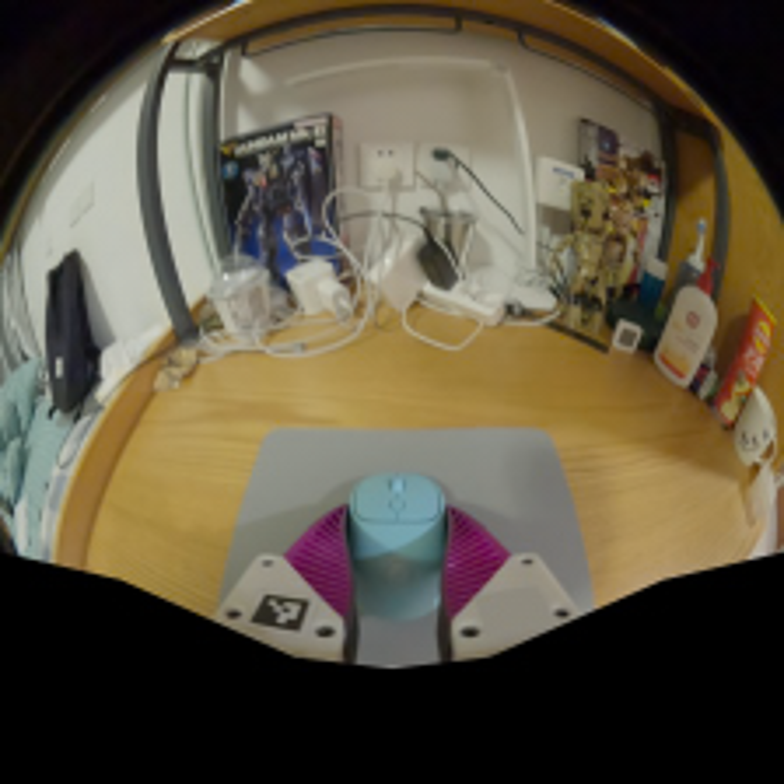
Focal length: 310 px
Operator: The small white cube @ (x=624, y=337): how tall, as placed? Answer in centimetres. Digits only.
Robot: 3.9
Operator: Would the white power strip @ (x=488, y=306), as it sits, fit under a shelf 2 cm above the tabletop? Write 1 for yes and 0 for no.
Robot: 0
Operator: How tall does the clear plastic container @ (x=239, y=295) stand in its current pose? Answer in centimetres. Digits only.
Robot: 9.7
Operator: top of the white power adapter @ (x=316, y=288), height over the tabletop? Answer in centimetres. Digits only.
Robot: 6.2
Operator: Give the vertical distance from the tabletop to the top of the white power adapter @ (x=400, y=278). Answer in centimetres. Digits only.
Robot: 9.8
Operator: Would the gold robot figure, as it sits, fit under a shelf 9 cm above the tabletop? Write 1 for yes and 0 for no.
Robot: 0
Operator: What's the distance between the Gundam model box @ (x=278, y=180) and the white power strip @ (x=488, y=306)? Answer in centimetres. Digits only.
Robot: 35.6
